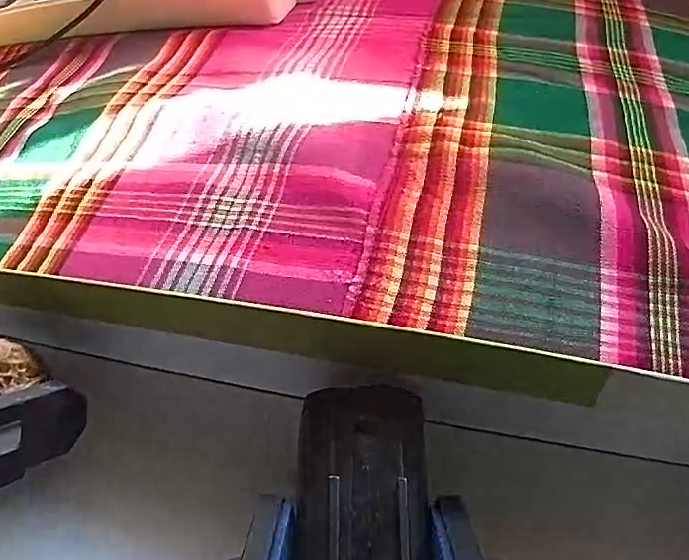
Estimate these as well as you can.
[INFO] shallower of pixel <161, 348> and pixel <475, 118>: pixel <161, 348>
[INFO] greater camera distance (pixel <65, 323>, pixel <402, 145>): pixel <402, 145>
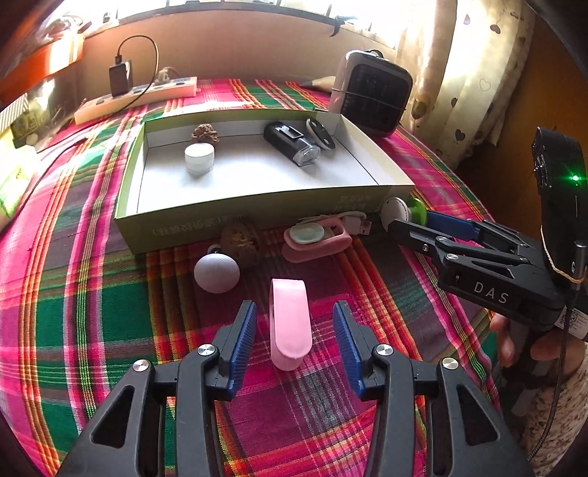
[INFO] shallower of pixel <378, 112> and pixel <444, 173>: pixel <378, 112>
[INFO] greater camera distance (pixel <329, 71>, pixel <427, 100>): pixel <329, 71>
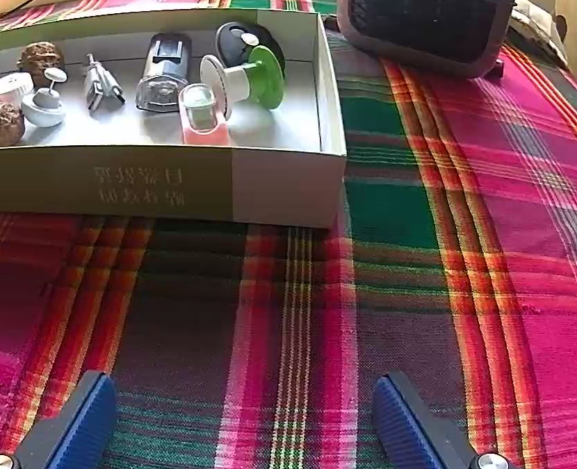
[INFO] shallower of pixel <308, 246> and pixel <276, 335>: pixel <276, 335>
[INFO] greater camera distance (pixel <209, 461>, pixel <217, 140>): pixel <217, 140>
